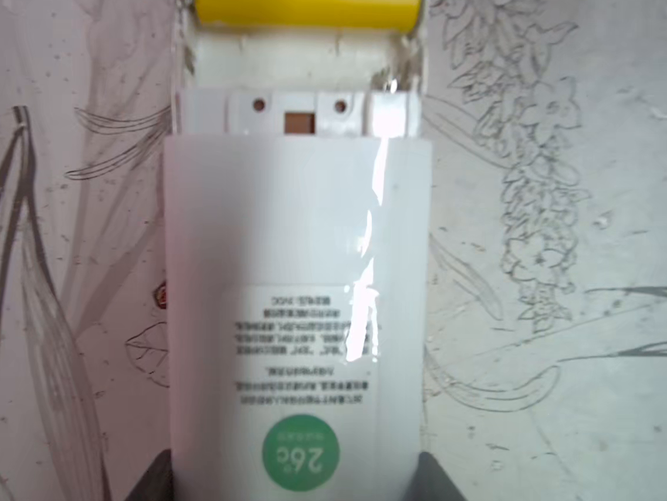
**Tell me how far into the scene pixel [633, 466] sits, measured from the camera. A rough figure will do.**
Somewhere near 16 cm.

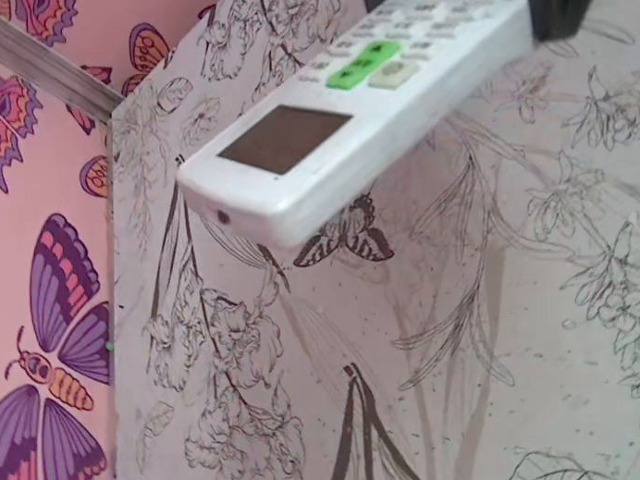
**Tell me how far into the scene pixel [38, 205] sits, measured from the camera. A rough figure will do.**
Somewhere near 70 cm.

